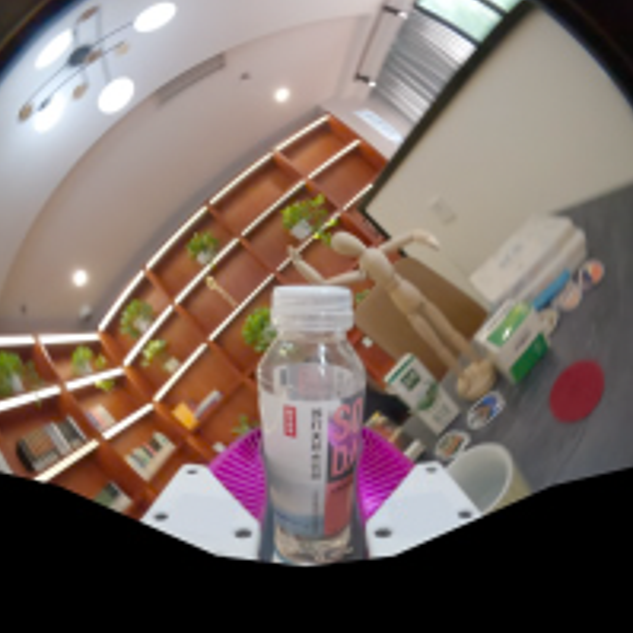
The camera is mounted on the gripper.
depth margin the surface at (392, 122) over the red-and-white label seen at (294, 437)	2.27 m
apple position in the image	Not in view
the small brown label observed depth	No small brown label in view
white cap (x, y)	(322, 300)
